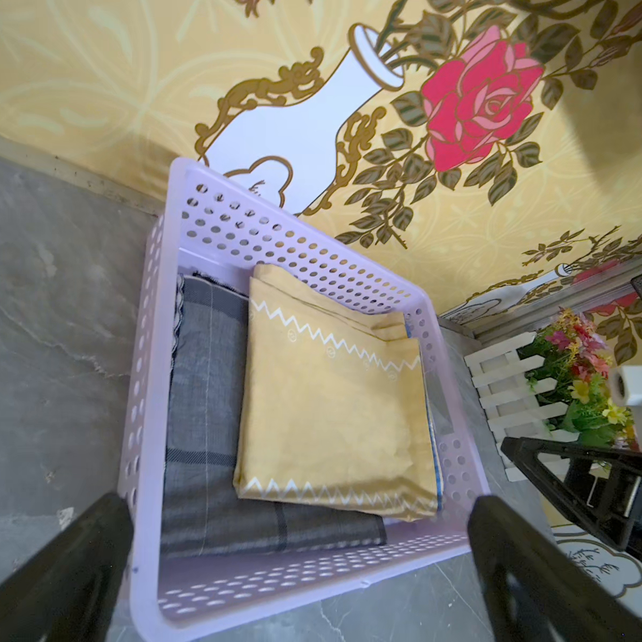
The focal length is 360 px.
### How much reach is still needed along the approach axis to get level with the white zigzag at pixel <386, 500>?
16.1 cm

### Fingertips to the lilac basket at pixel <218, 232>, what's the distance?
25.3 cm

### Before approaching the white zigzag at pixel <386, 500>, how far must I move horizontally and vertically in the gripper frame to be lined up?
8.5 cm right, 21.0 cm down

